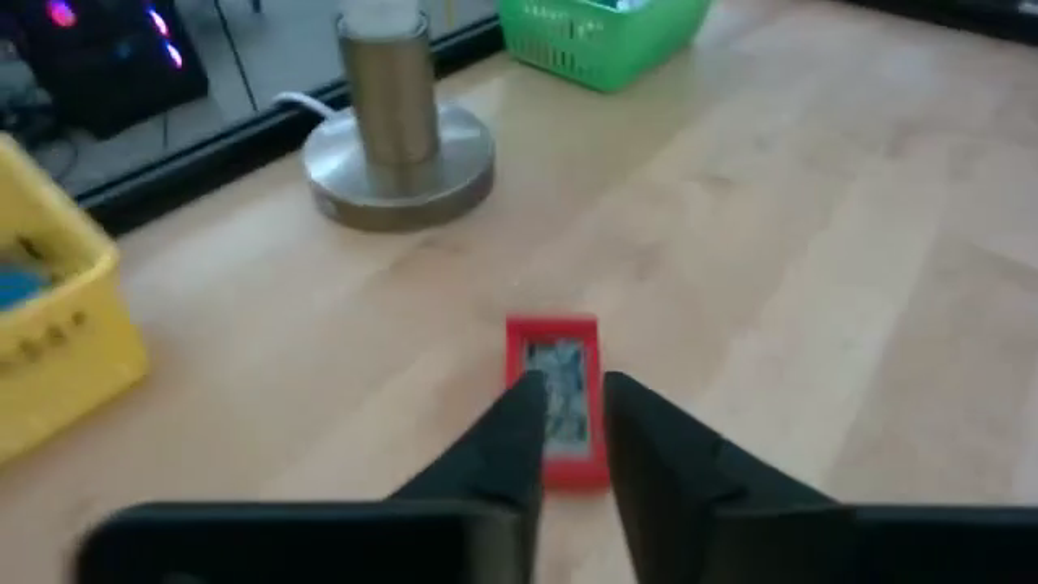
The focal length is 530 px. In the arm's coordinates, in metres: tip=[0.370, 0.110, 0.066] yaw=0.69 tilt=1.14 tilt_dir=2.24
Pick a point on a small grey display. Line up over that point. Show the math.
Small grey display: pixel (553, 357)
Where the gripper would land: (545, 526)
Error right in the image ≈ 0.003 m
Error up in the image ≈ 0.054 m
Image right, in the arm's axes = (cos(yaw), sin(yaw)) = (cos(0.69), sin(0.69)) = (0.771, 0.637)
Image up, in the arm's axes = (-sin(yaw), cos(yaw)) = (-0.637, 0.771)
Move = error right * image right + error up * image up = 0.003 * (0.771, 0.637) + 0.054 * (-0.637, 0.771) = (-0.032, 0.044) m
New position = tip + move = (0.370, 0.110) + (-0.032, 0.044) = (0.338, 0.154) m
Length of the move = sqrt((-0.032)^2 + 0.044^2) = 0.054 m
Already lined up (within 0.02 m)? 0.054 >= 0.02, so no
